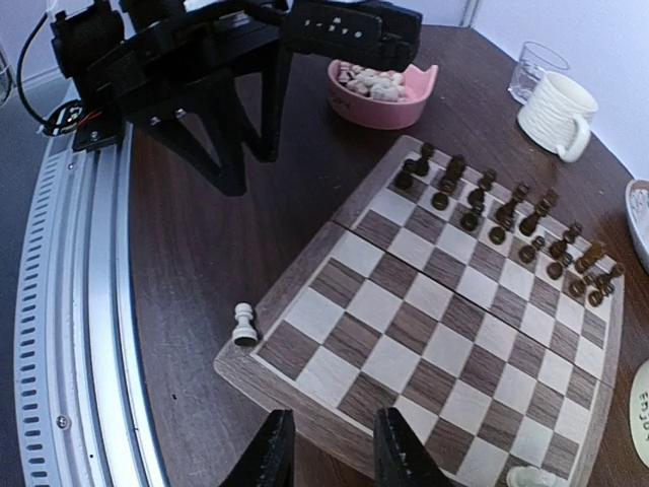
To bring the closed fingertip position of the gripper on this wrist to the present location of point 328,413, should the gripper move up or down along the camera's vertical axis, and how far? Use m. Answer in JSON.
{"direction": "down", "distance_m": 0.051}

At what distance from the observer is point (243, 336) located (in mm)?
215

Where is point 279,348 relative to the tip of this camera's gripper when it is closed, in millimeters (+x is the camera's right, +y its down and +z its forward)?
(-34, 15, 122)

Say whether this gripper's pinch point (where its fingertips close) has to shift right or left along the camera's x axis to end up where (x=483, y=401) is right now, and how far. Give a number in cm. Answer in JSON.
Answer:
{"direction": "right", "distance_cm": 10.3}

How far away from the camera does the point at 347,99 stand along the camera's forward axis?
14.36 inches

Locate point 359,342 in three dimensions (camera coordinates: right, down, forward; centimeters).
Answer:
(2.0, 6.7, 22.1)

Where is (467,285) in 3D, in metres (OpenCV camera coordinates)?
(0.107, 0.035, 0.250)

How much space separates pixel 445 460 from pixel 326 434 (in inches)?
3.11

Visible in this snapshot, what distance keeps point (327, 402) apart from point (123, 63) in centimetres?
21.1

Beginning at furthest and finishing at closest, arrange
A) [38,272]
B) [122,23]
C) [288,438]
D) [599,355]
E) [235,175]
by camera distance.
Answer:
[122,23]
[38,272]
[599,355]
[235,175]
[288,438]

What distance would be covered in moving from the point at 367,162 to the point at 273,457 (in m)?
0.32

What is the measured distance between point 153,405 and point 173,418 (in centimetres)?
1.8

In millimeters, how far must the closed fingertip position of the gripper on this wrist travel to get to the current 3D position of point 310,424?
113

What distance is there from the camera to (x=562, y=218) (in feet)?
1.10

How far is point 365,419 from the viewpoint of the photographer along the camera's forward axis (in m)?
0.19

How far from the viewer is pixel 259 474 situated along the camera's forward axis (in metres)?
0.06

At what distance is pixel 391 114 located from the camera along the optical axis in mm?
363

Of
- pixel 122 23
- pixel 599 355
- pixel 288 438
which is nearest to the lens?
pixel 288 438

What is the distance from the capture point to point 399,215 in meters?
0.28

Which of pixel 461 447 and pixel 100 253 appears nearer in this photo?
pixel 461 447

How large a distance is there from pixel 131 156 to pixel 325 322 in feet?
0.93

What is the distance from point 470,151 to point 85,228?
0.43m

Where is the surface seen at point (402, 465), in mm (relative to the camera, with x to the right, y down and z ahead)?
(16, 48, 62)

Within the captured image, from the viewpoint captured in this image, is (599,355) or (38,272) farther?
(38,272)

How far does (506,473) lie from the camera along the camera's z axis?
0.567 feet

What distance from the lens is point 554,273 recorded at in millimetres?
255
